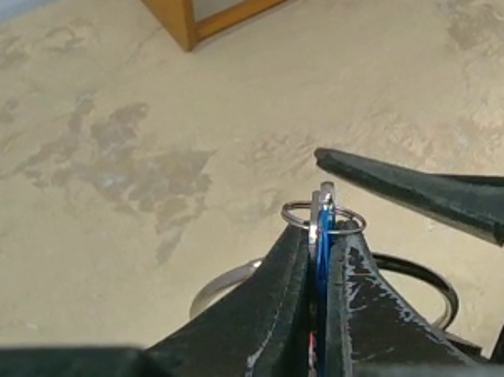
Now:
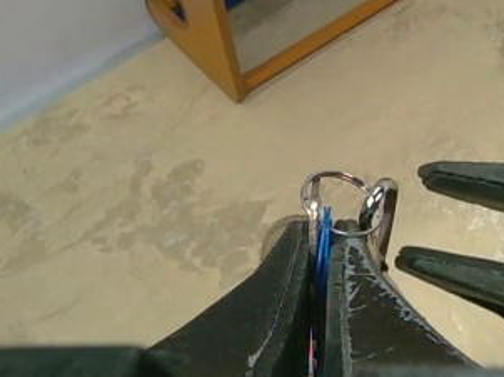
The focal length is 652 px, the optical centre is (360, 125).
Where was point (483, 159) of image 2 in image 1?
[422, 133]
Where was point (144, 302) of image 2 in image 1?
[77, 240]
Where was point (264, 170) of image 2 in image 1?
[209, 122]
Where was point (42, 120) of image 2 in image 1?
out of view
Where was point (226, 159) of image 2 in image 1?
[170, 106]
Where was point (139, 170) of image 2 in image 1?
[80, 108]
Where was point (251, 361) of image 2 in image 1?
on the gripper
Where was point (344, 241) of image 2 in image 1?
on the gripper
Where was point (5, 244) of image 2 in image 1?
out of view
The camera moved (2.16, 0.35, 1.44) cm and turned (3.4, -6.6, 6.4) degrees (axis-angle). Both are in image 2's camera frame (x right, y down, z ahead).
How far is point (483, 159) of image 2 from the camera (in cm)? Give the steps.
Same point in image 1: (422, 133)
Lens distortion: small
Corrected for the turn = (422, 133) rotated by (-3.4, 6.6, -6.4) degrees = (502, 161)
Parallax in x = 502 - 483 = 19 px
Pixels from centre = 502 - 360 = 142 px
Depth = (focal length · move right - pixels from centre · move ahead) / parallax = (652 · 2.16 - 142 · 1.44) / 19 = (1408.32 - 204.48) / 19 = 1203.84 / 19 = 63.4 cm
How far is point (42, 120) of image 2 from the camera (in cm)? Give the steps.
Same point in image 1: out of view, so can't triangulate
Depth ≈ 69.5 cm
